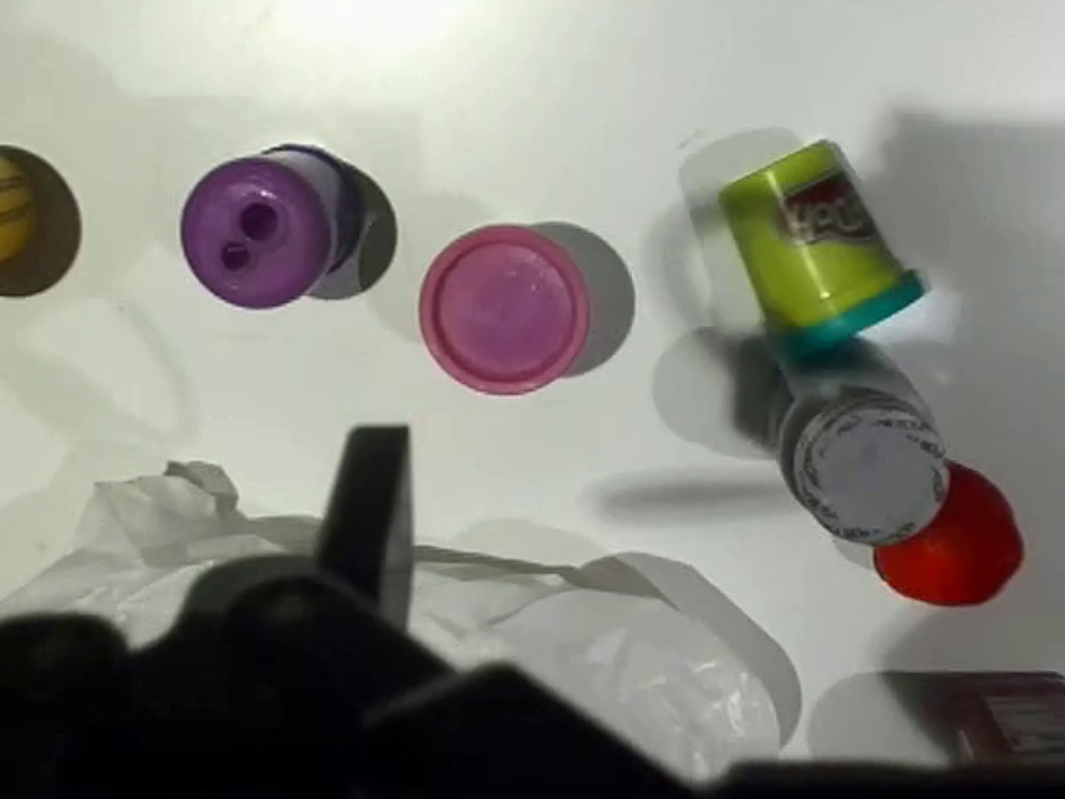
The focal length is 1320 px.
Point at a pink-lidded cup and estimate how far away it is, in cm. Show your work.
Position in the image: (504, 289)
Edges: (419, 309), (591, 309)
Size in pixels = 591 − 419 = 172 px
Actual size ≈ 5.0 cm
Depth = focal length × actual size ÷ size in pixels = 1320 × 5.0 ÷ 172 = 38.4 cm
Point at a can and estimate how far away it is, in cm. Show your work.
Position in the image: (833, 280)
Edges: (750, 280), (871, 220)
Size in pixels = √((871 − 750)² + (280 − 220)²) = 135 px
Actual size ≈ 4.0 cm
Depth = focal length × actual size ÷ size in pixels = 1320 × 4.0 ÷ 135 = 39.1 cm
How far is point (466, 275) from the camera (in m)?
0.387
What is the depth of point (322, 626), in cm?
11.2
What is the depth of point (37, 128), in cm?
44.2
